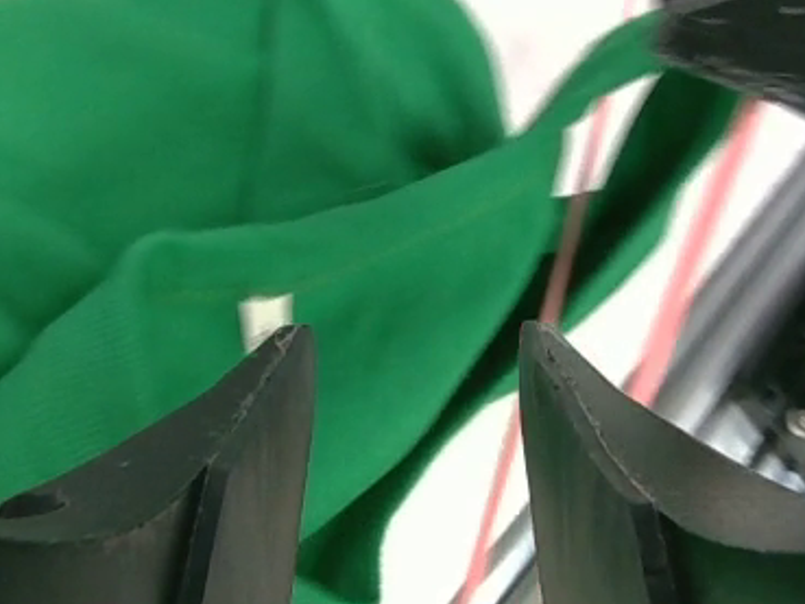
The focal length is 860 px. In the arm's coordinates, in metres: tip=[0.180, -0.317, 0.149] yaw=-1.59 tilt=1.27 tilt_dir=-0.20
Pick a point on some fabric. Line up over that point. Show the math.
Fabric: at (20, 212)
Where the gripper would land: (194, 430)
Gap right in the image ~ -0.061 m
Gap up in the image ~ 0.045 m
Image right, in the arm's axes = (cos(yaw), sin(yaw)) = (cos(-1.59), sin(-1.59)) = (-0.019, -1.000)
Image up, in the arm's axes = (-sin(yaw), cos(yaw)) = (1.000, -0.019)
Move = gap right * image right + gap up * image up = -0.061 * (-0.019, -1.000) + 0.045 * (1.000, -0.019) = (0.046, 0.060) m
New position = tip + move = (0.180, -0.317) + (0.046, 0.060) = (0.226, -0.257) m
Distance to move = sqrt(0.046**2 + 0.060**2) = 0.076 m
Lined up already (within 0.02 m)? 0.076 >= 0.02, so no
